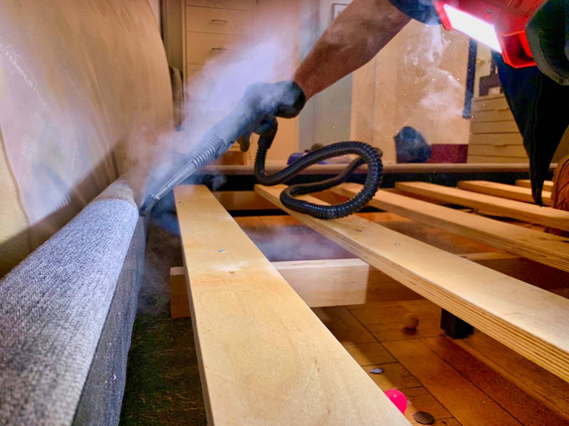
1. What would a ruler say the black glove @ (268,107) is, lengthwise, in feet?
0.7
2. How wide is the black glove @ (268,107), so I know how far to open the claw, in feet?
0.4
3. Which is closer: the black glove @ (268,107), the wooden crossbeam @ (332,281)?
wooden crossbeam
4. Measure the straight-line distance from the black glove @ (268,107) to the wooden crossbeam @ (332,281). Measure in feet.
1.8
